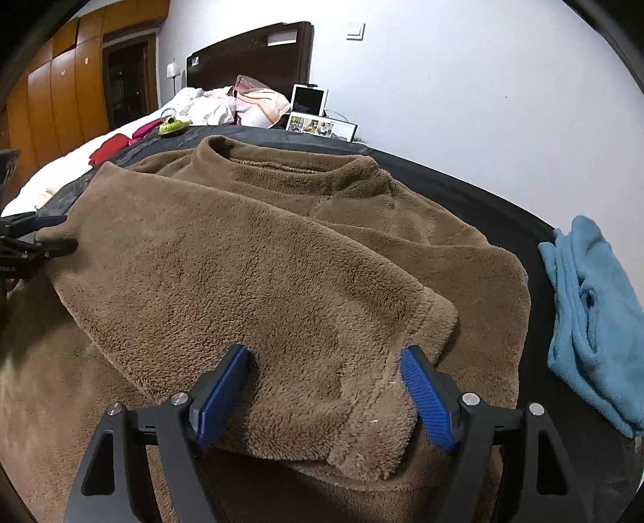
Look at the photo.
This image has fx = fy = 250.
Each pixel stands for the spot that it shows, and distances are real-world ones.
distance from the spot at pixel (x=261, y=173) to the spot at pixel (x=298, y=205):
5.9 centimeters.
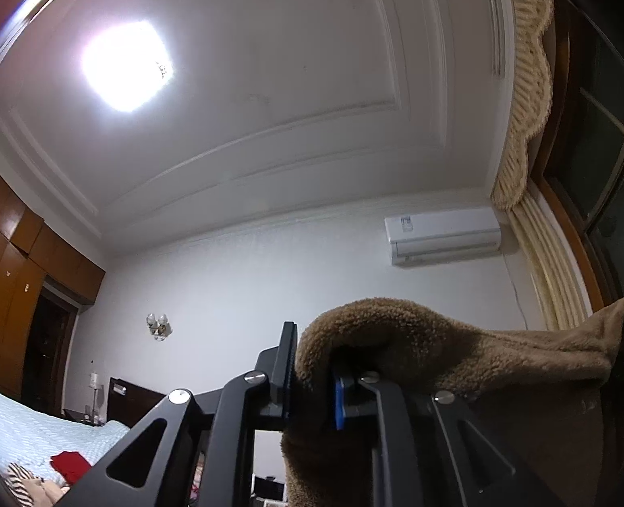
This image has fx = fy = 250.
distance from the spot at pixel (x=126, y=334) to the spot at pixel (x=246, y=312):
154.7 centimeters.
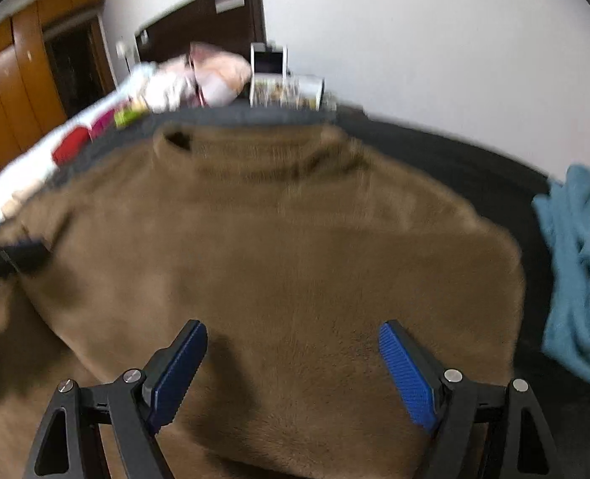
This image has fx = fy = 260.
distance from the spot at pixel (x=135, y=371) to the spot at pixel (x=193, y=413):
5.4 centimeters.
